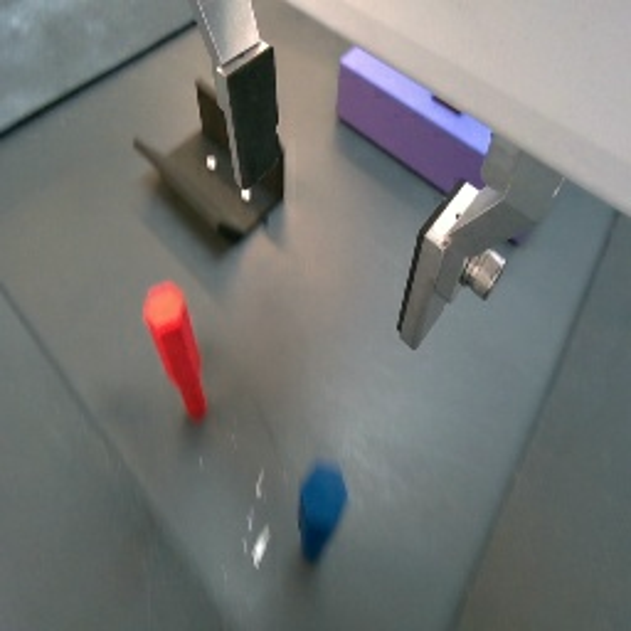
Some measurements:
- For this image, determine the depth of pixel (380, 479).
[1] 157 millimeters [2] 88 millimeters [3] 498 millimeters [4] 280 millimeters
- 4
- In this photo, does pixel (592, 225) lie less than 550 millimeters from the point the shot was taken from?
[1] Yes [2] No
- 1
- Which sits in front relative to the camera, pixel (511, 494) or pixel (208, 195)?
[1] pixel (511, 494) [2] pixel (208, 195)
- 1
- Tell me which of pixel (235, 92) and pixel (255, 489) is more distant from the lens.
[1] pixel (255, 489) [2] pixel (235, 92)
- 1
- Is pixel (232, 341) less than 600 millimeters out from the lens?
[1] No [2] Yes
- 2
